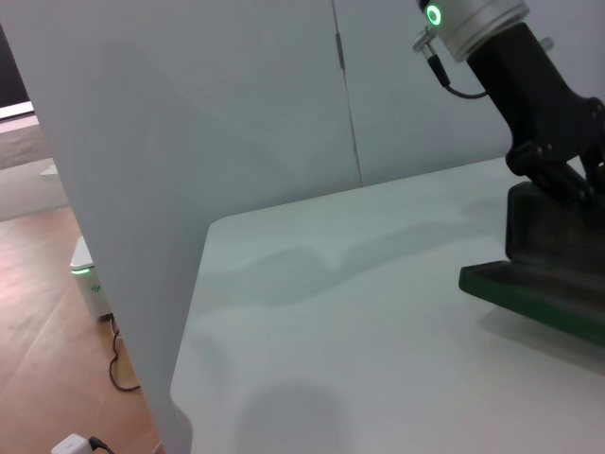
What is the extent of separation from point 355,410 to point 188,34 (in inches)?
19.65

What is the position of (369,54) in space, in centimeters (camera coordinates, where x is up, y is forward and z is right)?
(22.4, 73.9, 7.7)

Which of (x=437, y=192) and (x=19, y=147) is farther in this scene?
(x=19, y=147)

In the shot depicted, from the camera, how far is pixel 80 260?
2.12m

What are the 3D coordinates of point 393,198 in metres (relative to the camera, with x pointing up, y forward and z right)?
(0.039, 0.735, 0.109)

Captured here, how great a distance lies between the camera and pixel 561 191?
411 mm

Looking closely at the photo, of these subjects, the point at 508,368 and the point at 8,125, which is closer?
the point at 508,368

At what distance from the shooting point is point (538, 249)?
46.5 cm

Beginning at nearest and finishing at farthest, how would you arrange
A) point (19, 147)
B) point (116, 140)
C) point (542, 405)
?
point (542, 405)
point (116, 140)
point (19, 147)

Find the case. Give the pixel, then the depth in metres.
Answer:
[548, 273], 0.439 metres

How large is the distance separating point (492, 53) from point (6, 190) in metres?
3.84

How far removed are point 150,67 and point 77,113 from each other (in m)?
0.11

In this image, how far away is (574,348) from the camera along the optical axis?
1.376 feet

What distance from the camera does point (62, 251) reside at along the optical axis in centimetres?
275.4

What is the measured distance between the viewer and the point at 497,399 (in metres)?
0.38

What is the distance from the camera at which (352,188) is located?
0.80 m

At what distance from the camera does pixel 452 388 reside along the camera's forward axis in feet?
1.31

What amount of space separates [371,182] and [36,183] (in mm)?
3444
